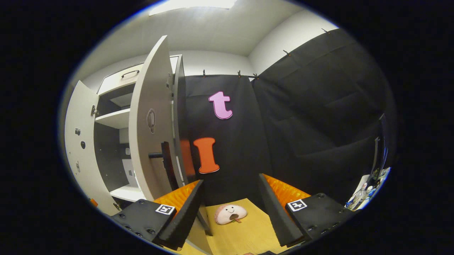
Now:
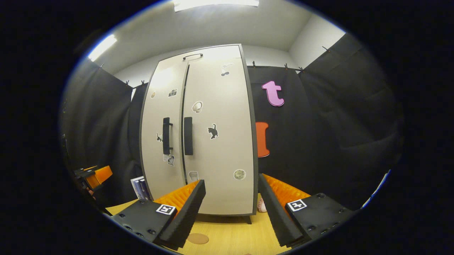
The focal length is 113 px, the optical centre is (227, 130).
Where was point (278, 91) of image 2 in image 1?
[226, 102]
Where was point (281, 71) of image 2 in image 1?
[232, 80]
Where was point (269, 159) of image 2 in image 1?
[219, 173]
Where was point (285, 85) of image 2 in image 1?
[235, 95]
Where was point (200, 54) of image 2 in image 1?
[137, 71]
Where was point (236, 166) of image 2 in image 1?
hidden
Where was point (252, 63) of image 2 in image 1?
[202, 72]
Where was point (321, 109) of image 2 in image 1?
[274, 118]
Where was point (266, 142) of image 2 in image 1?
[214, 157]
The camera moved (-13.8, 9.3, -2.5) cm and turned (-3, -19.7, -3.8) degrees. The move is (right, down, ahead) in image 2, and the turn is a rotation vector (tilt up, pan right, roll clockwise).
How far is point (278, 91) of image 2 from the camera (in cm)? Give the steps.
Match in image 1: (226, 102)
Lens distortion: too large to triangulate
Depth ≈ 94.2 cm
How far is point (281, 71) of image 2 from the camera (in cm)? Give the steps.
Match in image 1: (232, 80)
Lens distortion: too large to triangulate
Depth ≈ 98.7 cm
